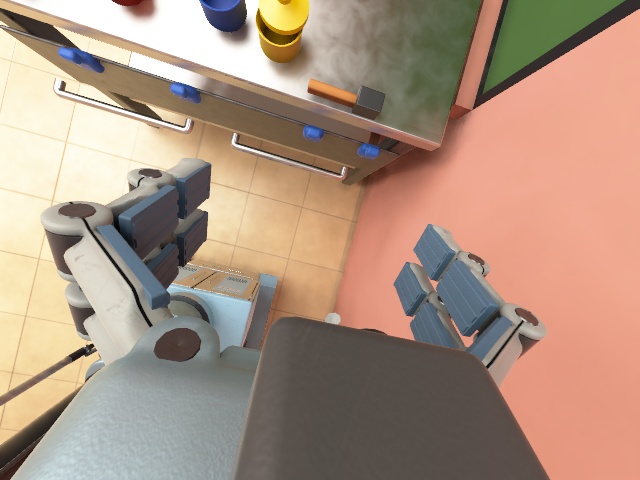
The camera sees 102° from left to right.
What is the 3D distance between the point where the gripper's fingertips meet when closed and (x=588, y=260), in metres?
0.40

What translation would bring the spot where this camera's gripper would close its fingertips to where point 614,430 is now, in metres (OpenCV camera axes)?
(0.317, 0.208, 0.125)

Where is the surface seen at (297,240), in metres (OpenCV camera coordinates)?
(-0.127, 0.003, 1.454)

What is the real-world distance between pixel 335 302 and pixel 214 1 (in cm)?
133.1

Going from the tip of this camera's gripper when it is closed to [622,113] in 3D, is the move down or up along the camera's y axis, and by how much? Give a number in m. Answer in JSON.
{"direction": "up", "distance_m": 0.163}

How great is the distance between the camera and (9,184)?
1255mm

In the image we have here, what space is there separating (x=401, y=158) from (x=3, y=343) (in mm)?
2123

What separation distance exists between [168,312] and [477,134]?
0.75 m

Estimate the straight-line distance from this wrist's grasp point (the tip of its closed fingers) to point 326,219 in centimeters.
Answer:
132.3

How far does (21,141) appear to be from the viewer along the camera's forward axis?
49.20 inches

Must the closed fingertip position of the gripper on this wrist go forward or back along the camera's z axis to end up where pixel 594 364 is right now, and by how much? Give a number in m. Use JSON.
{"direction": "forward", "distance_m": 0.155}

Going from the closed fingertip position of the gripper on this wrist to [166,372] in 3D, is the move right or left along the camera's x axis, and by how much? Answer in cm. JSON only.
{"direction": "left", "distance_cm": 2.3}

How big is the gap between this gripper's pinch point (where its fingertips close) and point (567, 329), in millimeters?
400

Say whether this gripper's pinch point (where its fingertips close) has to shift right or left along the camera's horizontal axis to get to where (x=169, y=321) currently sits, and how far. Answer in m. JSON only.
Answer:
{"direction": "left", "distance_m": 0.028}

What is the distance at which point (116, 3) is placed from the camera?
1.723 ft

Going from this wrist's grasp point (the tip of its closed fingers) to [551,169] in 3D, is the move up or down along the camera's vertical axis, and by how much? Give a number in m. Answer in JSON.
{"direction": "up", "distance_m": 0.110}

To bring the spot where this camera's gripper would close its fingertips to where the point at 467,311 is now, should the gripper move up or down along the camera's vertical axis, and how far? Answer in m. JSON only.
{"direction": "down", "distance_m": 0.034}

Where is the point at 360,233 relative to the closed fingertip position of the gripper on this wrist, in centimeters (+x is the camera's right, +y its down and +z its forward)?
(21.8, -3.0, 121.7)

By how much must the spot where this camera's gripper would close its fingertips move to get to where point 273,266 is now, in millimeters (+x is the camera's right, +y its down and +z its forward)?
(-258, 154, 1296)

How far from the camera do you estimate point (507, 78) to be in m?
0.57
